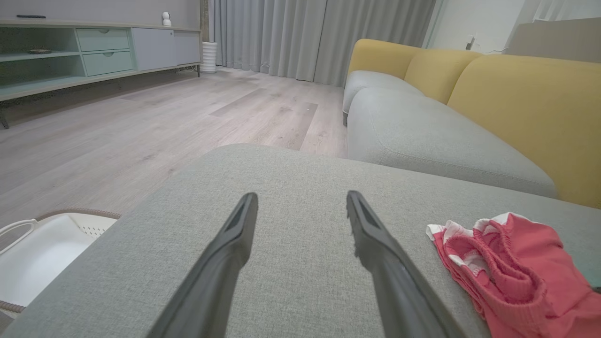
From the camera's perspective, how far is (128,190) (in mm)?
854

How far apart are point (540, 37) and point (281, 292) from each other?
1.928 m

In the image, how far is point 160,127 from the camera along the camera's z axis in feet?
4.470

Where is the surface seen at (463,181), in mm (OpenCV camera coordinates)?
(327, 4, 455)

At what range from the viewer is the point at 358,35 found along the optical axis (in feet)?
10.624

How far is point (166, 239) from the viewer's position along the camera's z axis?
0.244 metres

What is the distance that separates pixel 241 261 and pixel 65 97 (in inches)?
91.69

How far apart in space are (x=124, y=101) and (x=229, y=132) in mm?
938

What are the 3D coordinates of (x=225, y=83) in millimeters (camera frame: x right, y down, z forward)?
(-870, -1111, 2634)

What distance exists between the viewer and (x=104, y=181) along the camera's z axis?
34.54 inches

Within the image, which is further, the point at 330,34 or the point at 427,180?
the point at 330,34

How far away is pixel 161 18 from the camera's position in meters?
2.366

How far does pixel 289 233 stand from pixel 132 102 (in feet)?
6.502

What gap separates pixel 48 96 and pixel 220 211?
2.235 metres

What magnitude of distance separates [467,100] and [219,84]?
91.86 inches

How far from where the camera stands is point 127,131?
125.9cm

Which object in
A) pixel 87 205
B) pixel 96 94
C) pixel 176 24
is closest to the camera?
pixel 87 205

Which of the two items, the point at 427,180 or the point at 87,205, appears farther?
the point at 87,205

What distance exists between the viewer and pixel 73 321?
169 millimetres

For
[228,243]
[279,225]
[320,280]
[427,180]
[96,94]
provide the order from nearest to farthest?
[228,243], [320,280], [279,225], [427,180], [96,94]

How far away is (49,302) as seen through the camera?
18.2cm

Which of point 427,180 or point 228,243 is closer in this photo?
point 228,243

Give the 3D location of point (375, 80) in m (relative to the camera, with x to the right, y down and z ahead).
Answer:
(0.605, -0.804, 1.853)
